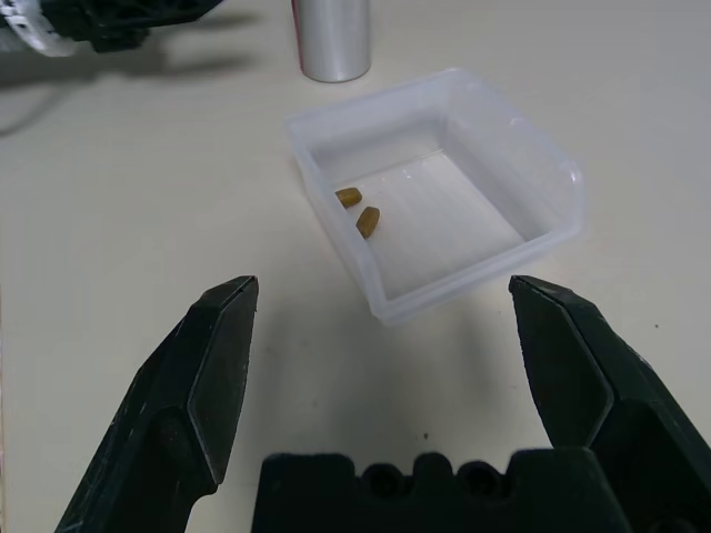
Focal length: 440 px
Point (x=209, y=393) or point (x=66, y=433): which one is nearer the camera? Return JSON.

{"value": "point (x=209, y=393)"}

Find the distance between point (x=467, y=421) and the camera. [centimeters] Return JSON.

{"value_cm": 16.6}

Can you measure point (x=211, y=327) to point (x=209, y=393) in centimeters? Return JSON.

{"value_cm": 1.5}

what is distance of point (x=211, y=327) to the camera
[centimeters] Return JSON.

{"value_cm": 9.7}

how far away is point (x=202, y=337) from the camera in this shot
[centimeters] Return JSON.

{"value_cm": 9.4}

Between point (x=186, y=330) and point (x=467, y=421), what's the distance in centimeters? Return JSON.

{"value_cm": 11.6}

Find which of point (x=264, y=275) and point (x=186, y=330) lies farther from the camera. Return JSON.

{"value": "point (x=264, y=275)"}

